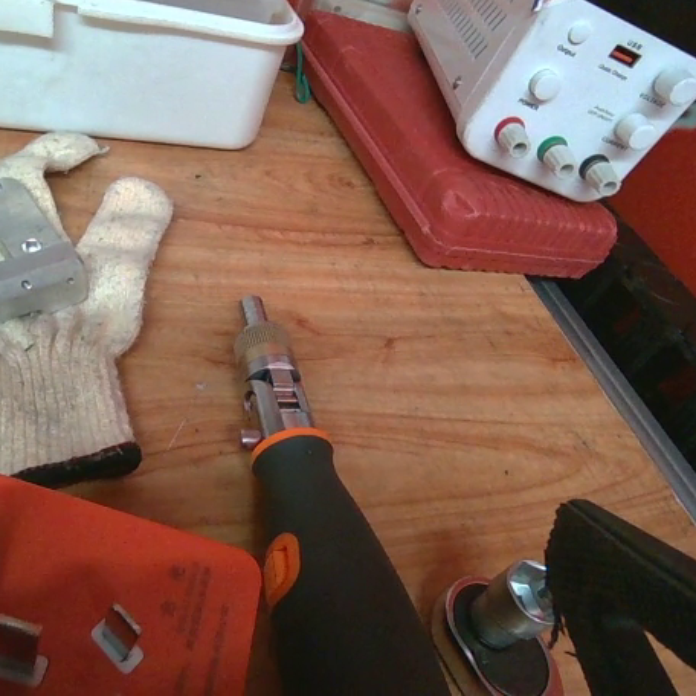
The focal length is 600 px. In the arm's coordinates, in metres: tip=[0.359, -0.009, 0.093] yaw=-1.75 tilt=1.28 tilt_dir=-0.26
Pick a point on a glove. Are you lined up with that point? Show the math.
Glove: pixel (19, 399)
Where the gripper would land if it went straight down: (237, 590)
Gap right in the picture ≈ -0.062 m
Gap up in the picture ≈ 0.070 m
Picture right, in the arm's axes = (cos(yaw), sin(yaw)) = (cos(-1.75), sin(-1.75)) = (-0.178, -0.984)
Picture up, in the arm's axes = (-sin(yaw), cos(yaw)) = (0.984, -0.178)
Move = gap right × picture right + gap up × picture up = -0.062 × (-0.178, -0.984) + 0.070 × (0.984, -0.178) = (0.080, 0.049) m
Goal = tip + move = (0.359, -0.009) + (0.080, 0.049) = (0.439, 0.040) m
Length of the move = √(0.080² + 0.049²) = 0.094 m
Lined up (within 0.02 m)? 0.094 ≥ 0.02, so no
